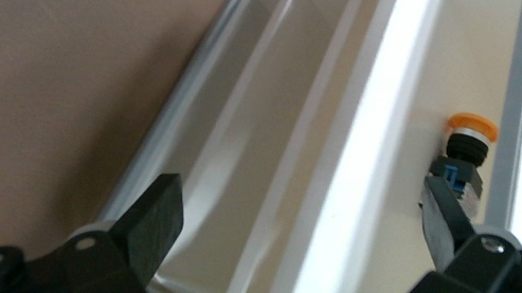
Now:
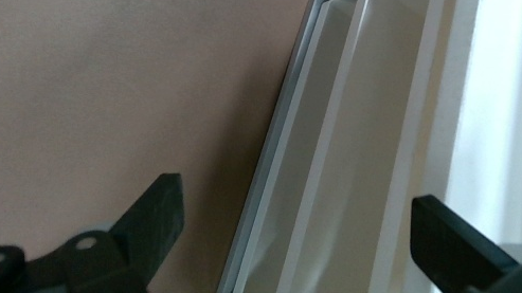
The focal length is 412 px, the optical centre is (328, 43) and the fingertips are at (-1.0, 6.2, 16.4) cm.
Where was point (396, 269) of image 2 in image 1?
[280, 214]
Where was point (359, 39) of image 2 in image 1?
[278, 29]
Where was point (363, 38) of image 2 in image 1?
[281, 30]
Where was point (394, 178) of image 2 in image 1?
[286, 153]
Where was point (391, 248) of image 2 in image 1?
[277, 200]
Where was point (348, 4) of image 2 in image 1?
out of view
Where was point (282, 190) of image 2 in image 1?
[175, 147]
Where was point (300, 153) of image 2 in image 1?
[198, 118]
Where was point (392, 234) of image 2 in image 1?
[280, 190]
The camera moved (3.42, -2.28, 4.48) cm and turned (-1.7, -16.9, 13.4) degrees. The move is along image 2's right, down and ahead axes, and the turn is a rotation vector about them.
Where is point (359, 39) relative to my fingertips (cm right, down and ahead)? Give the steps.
In image 1: (278, 29)
Lens distortion: small
Without the rotation = (278, 29) rotated by (1.7, 16.9, -13.4) degrees = (396, 14)
Parallax in x = 396 − 359 = 37 px
Pixels from centre = 396 − 328 = 68 px
Depth = (focal length × move right − pixels from centre × move ahead) / parallax = (412 × 3.42 − 68 × 4.48) / 37 = (1409.04 − 304.64) / 37 = 1104.4 / 37 = 29.8 cm
Right of the camera = (x − centre x) × depth / focal length = (359 − 328) × 29.8 / 412 = 2.2 cm
Down from the camera = (y − centre y) × depth / focal length = (39 − 43) × 29.8 / 412 = -0.3 cm
From the fingertips = (right, down, depth) − fingertips = (2.2, -0.3, 29.8) − (-1.0, 6.2, 16.4) = (3.2, -6.5, 13.4) cm
Between the fingers? no
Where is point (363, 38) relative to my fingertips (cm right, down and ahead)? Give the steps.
In image 1: (281, 30)
Lens distortion: small
Without the rotation = (281, 30) rotated by (1.7, 16.9, -13.4) degrees = (399, 15)
Parallax in x = 399 − 363 = 36 px
Pixels from centre = 399 − 328 = 71 px
Depth = (focal length × move right − pixels from centre × move ahead) / parallax = (412 × 3.42 − 71 × 4.48) / 36 = (1409.04 − 318.08) / 36 = 1090.96 / 36 = 30.3 cm
Right of the camera = (x − centre x) × depth / focal length = (363 − 328) × 30.3 / 412 = 2.6 cm
Down from the camera = (y − centre y) × depth / focal length = (38 − 43) × 30.3 / 412 = -0.4 cm
From the fingertips = (right, down, depth) − fingertips = (2.6, -0.4, 30.3) − (-1.0, 6.2, 16.4) = (3.6, -6.6, 13.9) cm
Between the fingers? no
